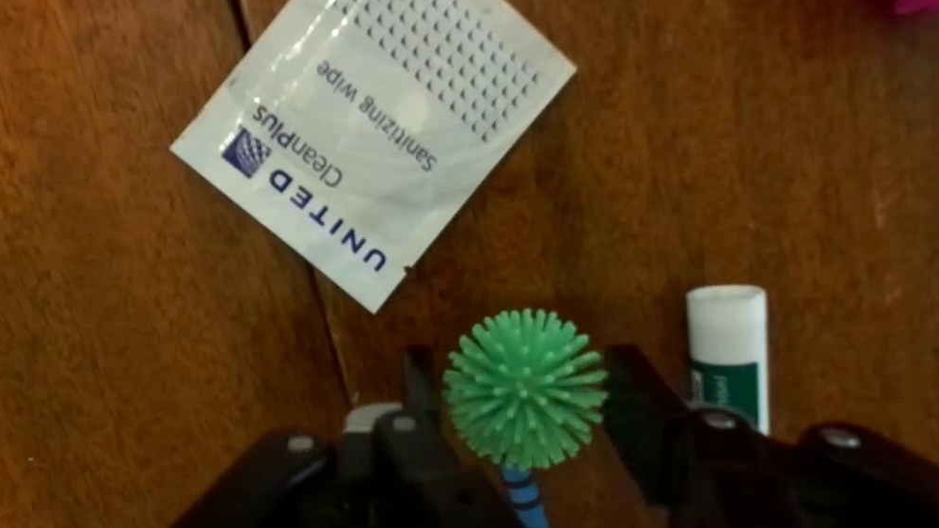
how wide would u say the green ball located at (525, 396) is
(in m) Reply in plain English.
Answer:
I'd say 0.037 m.
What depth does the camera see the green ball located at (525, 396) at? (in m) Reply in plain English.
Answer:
Roughly 0.160 m.
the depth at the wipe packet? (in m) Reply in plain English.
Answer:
Depth: 0.169 m.
